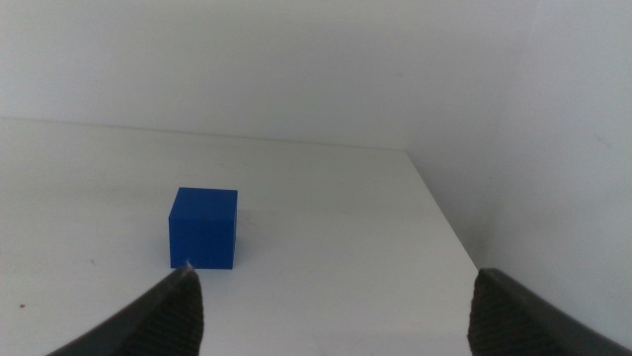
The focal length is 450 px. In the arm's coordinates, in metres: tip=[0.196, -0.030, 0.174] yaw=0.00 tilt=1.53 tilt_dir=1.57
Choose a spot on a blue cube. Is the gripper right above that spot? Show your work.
Blue cube: at (203, 229)
Going straight down, the gripper lands: below the image
Offset right in the image ≈ -0.087 m
Offset up in the image ≈ 0.222 m
Image right, in the arm's axes = (cos(yaw), sin(yaw)) = (cos(0.00), sin(0.00)) = (1.000, 0.000)
Image up, in the arm's axes = (-sin(yaw), cos(yaw)) = (0.000, 1.000)
Move = offset right · image right + offset up · image up = -0.087 · (1.000, 0.000) + 0.222 · (0.000, 1.000) = (-0.087, 0.222) m
New position = tip + move = (0.196, -0.030) + (-0.087, 0.222) = (0.109, 0.192) m
Length of the move = √((-0.087)² + 0.222²) = 0.238 m
Lined up (within 0.02 m)? 0.238 ≥ 0.02, so no
